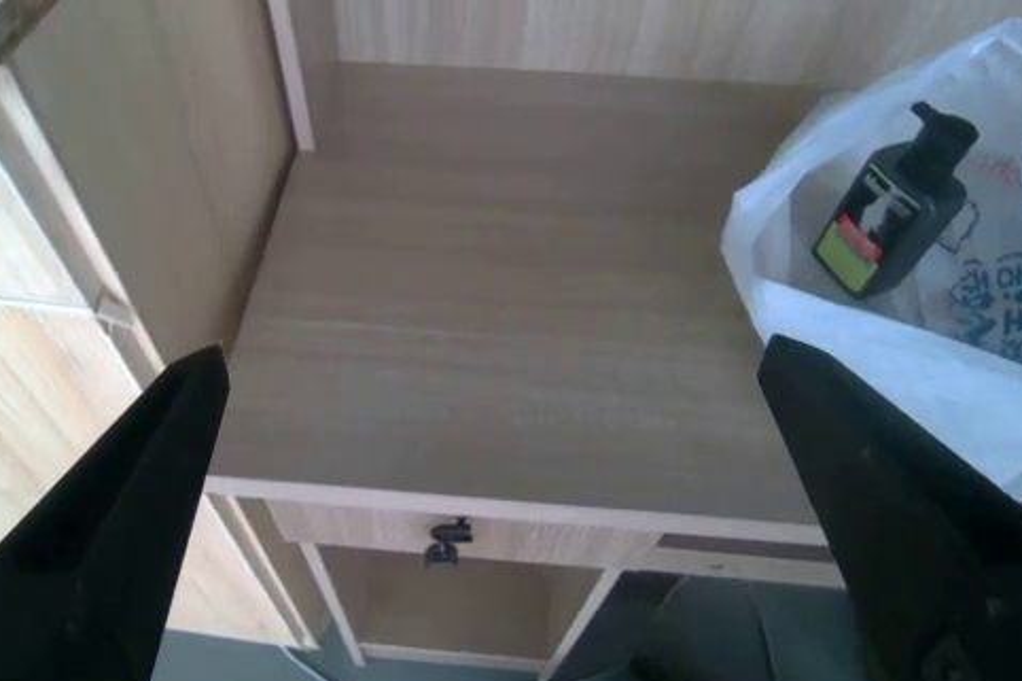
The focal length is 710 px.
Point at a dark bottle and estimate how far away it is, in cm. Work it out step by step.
Location: (895, 213)
Edge pixels: (862, 171), (941, 232)
Size in the image = √((941 - 862)² + (232 - 171)²) = 100 px
Physical size ≈ 6.6 cm
Depth = focal length × physical size / size in the image = 710 × 6.6 / 100 = 46.9 cm
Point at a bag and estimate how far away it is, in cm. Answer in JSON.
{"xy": [965, 374], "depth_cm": 38.0}
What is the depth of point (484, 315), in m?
0.531
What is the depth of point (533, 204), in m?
0.599
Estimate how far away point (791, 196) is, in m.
0.565
